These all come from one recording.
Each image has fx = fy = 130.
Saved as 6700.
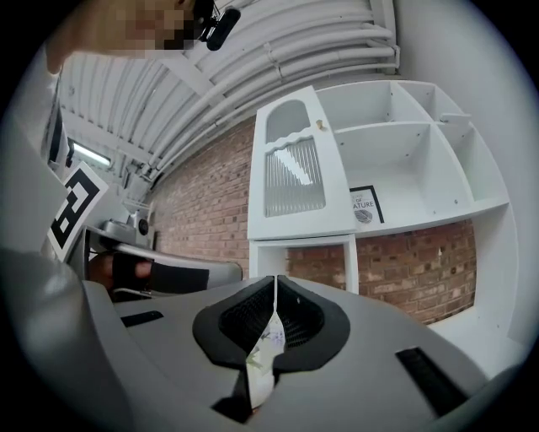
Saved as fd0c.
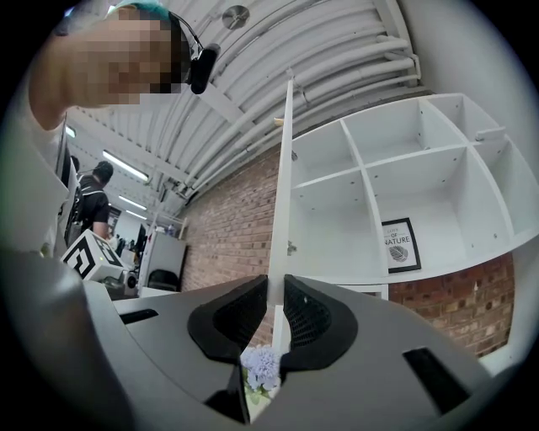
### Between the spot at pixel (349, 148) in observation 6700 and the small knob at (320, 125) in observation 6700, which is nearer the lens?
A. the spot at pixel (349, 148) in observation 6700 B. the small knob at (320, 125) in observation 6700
B. the small knob at (320, 125) in observation 6700

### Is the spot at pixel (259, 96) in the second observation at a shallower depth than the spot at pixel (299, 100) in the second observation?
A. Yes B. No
B. No

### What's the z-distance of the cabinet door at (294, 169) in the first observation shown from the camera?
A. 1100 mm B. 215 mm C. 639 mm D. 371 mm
D. 371 mm

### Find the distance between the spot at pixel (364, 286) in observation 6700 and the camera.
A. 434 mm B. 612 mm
A. 434 mm

